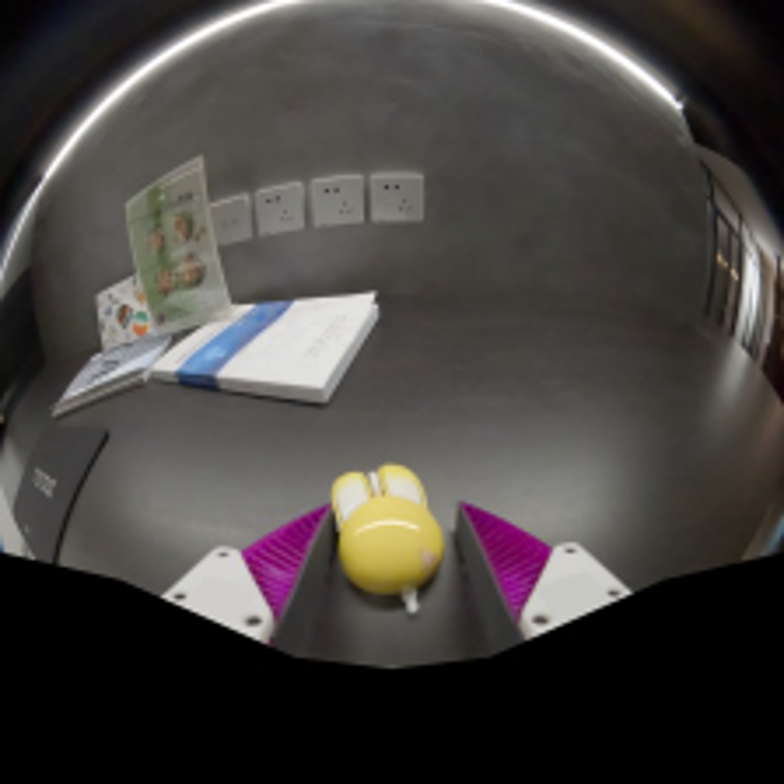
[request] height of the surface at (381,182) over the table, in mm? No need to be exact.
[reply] 220 millimeters.
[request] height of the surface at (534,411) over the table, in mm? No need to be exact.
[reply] 0 millimeters.
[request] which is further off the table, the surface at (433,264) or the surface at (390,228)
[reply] The surface at (390,228).
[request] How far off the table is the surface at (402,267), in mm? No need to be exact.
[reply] 61 millimeters.
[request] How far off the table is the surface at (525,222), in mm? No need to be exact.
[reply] 163 millimeters.
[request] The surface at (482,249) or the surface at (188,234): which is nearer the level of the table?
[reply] The surface at (482,249).
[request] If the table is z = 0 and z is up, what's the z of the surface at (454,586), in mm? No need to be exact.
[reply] 0 millimeters.
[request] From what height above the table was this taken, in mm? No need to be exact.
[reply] 188 millimeters.
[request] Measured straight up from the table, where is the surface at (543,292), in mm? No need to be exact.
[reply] 25 millimeters.
